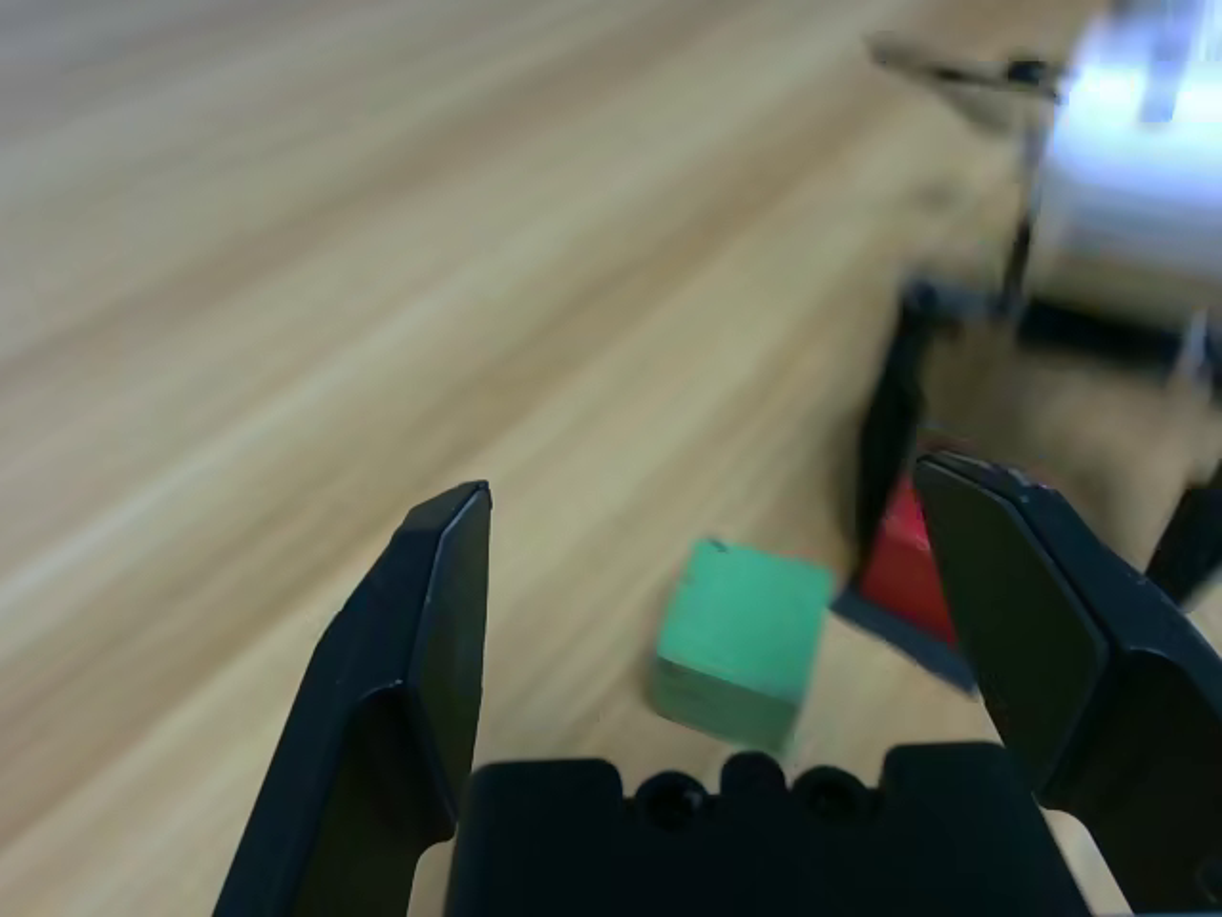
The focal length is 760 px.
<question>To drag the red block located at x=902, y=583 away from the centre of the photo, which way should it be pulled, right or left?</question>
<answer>right</answer>
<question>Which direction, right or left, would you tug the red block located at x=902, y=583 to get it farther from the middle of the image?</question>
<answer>right</answer>
